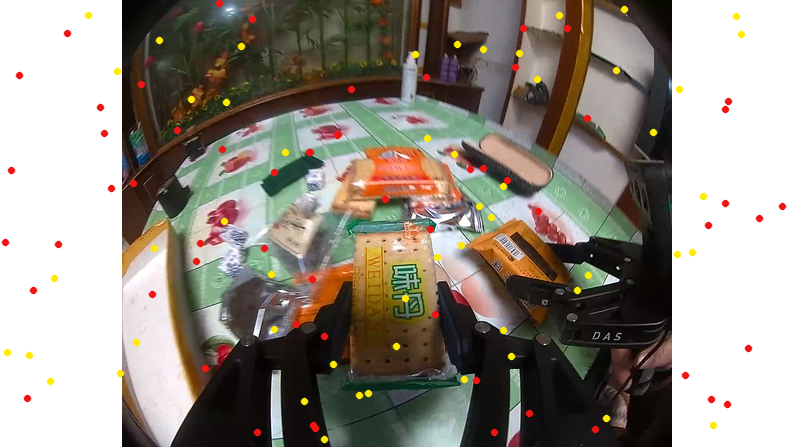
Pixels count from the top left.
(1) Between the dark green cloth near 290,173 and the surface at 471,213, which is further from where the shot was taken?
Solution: the dark green cloth near 290,173
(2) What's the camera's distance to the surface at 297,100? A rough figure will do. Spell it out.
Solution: ninety-six centimetres
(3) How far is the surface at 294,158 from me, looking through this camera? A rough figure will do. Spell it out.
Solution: thirty-two centimetres
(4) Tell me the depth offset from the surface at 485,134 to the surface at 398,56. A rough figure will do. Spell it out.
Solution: sixty-seven centimetres
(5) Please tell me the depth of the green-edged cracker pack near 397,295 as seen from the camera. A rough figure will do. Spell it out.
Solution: eleven centimetres
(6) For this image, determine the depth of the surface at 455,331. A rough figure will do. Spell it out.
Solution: eight centimetres
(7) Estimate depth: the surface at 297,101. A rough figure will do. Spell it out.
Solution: ninety-seven centimetres
